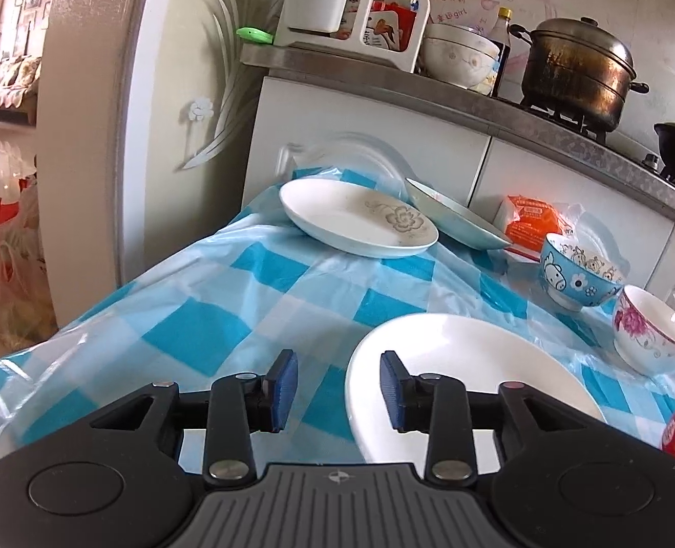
Depth to the spot at [327, 413], please.
18.5 centimetres
how far away is the spot at [431, 296] from the camera in this shot
32.4 centimetres
depth of the spot at [88, 320]
19.1 centimetres
closer to camera: the spot at [244, 57] or the spot at [225, 243]?
The spot at [225, 243]
Which is closer: the spot at [504, 103], the spot at [392, 143]?
The spot at [504, 103]
